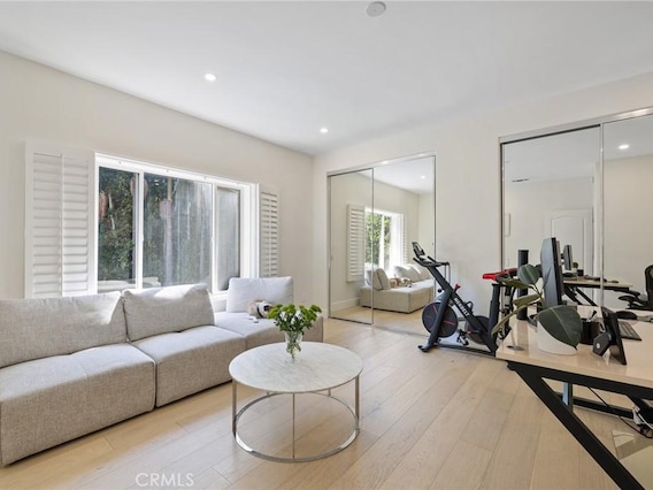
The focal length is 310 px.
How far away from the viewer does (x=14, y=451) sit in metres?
1.71

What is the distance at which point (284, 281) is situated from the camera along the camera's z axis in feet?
12.6

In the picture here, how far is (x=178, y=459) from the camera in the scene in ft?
5.87

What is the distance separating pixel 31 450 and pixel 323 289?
383 cm

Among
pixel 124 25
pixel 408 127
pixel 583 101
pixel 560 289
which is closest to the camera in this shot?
pixel 560 289

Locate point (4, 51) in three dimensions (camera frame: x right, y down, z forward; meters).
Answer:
(-2.53, -1.52, 2.42)

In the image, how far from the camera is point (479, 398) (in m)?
2.53

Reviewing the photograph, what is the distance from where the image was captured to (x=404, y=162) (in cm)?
440

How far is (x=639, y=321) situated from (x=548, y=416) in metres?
0.94

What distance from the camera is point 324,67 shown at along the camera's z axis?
8.89ft

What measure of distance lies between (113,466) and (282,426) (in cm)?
97

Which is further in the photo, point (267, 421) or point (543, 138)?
point (543, 138)

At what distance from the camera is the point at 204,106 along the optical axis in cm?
341

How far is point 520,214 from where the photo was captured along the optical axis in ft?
11.7

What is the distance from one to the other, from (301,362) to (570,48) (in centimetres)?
316

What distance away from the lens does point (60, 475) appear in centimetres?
166

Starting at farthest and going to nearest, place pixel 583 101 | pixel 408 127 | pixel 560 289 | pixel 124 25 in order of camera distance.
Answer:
1. pixel 408 127
2. pixel 583 101
3. pixel 124 25
4. pixel 560 289

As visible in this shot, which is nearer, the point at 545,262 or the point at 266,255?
the point at 545,262

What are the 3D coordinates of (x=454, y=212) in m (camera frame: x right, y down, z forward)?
(1.58, -0.41, 3.92)

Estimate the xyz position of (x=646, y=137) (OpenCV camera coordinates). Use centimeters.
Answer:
(293, -99, 294)

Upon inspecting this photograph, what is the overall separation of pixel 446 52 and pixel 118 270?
362 cm

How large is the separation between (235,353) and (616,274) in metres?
3.66
